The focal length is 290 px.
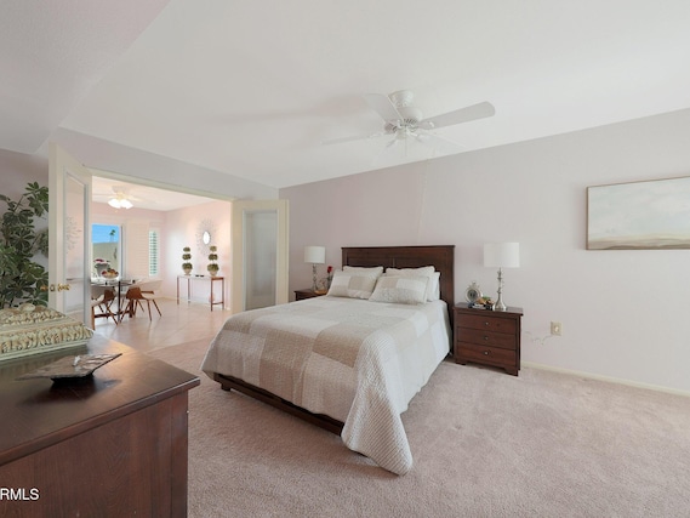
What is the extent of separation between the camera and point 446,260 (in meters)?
3.53

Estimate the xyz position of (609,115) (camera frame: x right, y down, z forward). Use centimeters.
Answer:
(234, -127, 262)

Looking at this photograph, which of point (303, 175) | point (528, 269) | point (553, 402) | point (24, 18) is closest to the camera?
point (24, 18)

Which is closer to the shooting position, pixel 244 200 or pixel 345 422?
pixel 345 422

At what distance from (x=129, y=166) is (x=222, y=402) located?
273 centimetres

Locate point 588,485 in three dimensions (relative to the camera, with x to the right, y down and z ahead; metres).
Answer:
(1.29, 1.20, 1.56)

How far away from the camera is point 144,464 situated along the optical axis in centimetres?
74

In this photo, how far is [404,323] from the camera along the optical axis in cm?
228

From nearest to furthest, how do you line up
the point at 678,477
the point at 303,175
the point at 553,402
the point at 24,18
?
the point at 24,18
the point at 678,477
the point at 553,402
the point at 303,175

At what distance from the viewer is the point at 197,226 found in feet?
22.5

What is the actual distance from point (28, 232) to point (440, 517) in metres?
3.61

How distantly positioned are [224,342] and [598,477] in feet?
8.38

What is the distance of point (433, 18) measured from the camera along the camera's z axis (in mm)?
1549

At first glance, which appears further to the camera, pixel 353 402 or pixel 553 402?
pixel 553 402

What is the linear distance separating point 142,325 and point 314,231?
3255mm

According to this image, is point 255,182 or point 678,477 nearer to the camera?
point 678,477

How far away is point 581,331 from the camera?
114 inches

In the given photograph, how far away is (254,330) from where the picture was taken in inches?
88.9

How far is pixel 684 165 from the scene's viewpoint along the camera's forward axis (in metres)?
2.52

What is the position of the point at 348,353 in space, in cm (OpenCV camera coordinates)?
(2, 59, 180)

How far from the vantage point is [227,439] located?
1868mm

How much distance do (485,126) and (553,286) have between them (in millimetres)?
1762

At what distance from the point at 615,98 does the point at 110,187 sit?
678 centimetres
